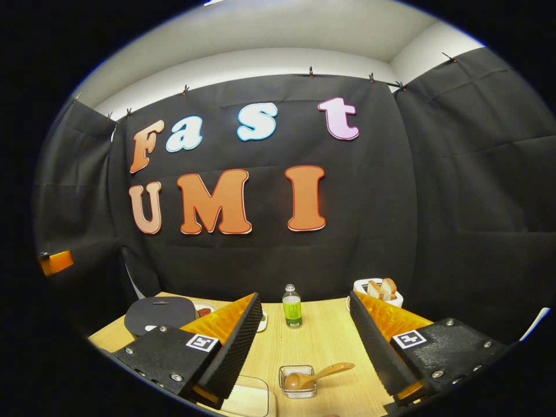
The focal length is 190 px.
Can you measure the spot at (179, 144) to the spot at (300, 250)?
[A] 7.0 in [B] 11.9 in [C] 20.2 in [D] 34.1 in
=> [D]
What distance separates the spot at (145, 194) from the spot at (181, 198)?
[A] 11.3 in [B] 120.3 in [C] 54.7 in [D] 24.9 in
=> [A]
Determine the distance from the spot at (279, 157) to the spot at (158, 169).
[A] 26.1 in [B] 5.5 in [C] 12.0 in
=> [A]
distance from camera to the spot at (145, 194)?
[A] 60.1 in [B] 33.8 in
=> [B]
Distance of the spot at (279, 157) from the lens?
[A] 62.2 in [B] 122.0 in [C] 31.7 in
=> [C]
Depth reading at the spot at (181, 198)?
[A] 19.8 in [B] 54.4 in [C] 32.8 in [D] 90.0 in
=> [C]
